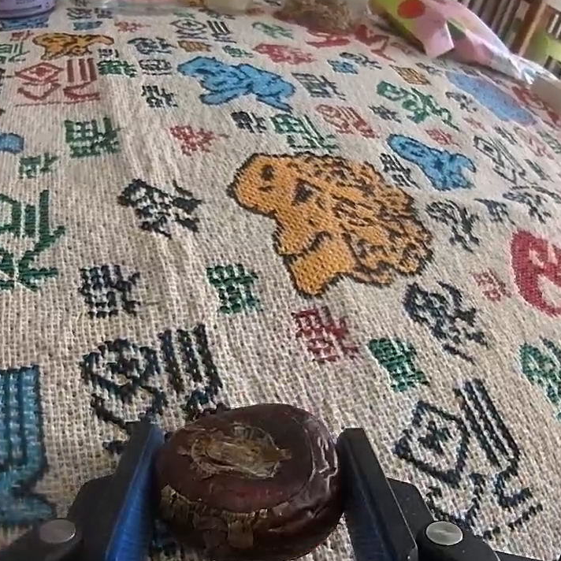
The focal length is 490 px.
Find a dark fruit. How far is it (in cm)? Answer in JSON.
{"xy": [250, 480], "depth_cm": 9.7}
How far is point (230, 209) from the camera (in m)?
0.198
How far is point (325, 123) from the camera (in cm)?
26.8
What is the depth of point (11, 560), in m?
0.067
